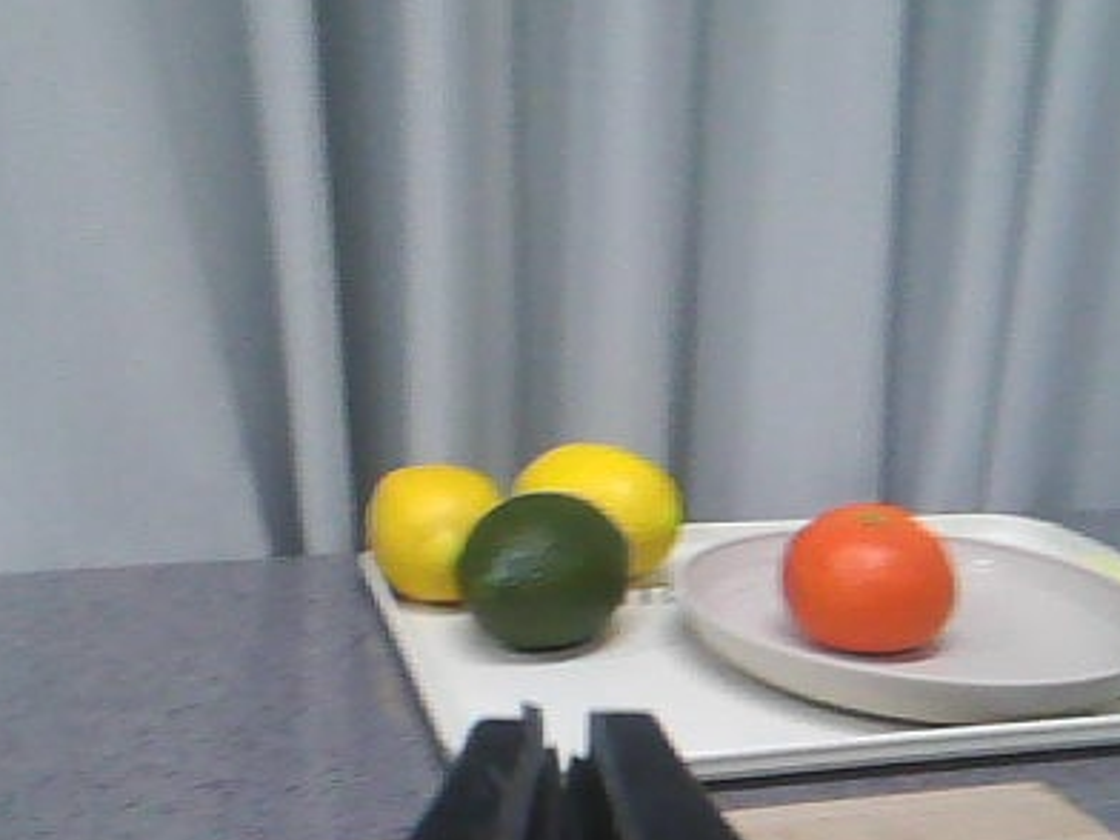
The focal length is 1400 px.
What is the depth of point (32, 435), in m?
0.66
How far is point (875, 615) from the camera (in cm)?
55.9
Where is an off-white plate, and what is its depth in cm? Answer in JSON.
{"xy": [1047, 635], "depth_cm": 62.6}
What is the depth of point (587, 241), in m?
0.74
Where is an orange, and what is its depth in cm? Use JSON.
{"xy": [867, 578], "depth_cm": 55.9}
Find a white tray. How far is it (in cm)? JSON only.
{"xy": [735, 727], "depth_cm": 52.0}
